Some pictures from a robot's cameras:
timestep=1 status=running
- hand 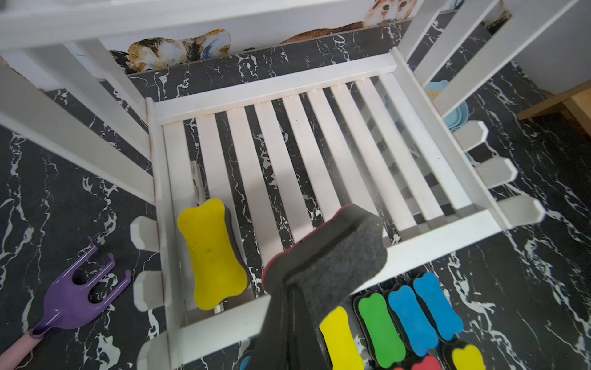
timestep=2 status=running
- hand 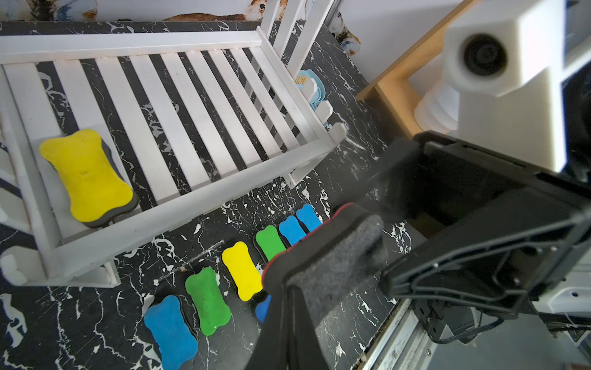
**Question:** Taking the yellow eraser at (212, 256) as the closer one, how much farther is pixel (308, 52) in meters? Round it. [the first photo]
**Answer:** 0.29

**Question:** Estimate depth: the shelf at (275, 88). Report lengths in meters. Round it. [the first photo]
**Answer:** 0.22

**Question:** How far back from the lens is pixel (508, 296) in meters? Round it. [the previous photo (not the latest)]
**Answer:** 0.30

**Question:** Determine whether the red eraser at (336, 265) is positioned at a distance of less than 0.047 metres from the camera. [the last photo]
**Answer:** no

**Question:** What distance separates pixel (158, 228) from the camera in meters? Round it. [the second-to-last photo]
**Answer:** 0.16

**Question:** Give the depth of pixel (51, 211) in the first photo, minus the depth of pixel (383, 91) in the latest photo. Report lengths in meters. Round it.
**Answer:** -0.23

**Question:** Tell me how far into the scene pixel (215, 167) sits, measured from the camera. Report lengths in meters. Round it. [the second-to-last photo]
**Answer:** 0.19

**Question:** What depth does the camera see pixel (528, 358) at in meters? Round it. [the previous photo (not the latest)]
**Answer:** 0.27

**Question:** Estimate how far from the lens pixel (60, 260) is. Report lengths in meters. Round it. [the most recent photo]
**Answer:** 0.14

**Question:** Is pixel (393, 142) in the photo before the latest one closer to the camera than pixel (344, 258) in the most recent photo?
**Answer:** no

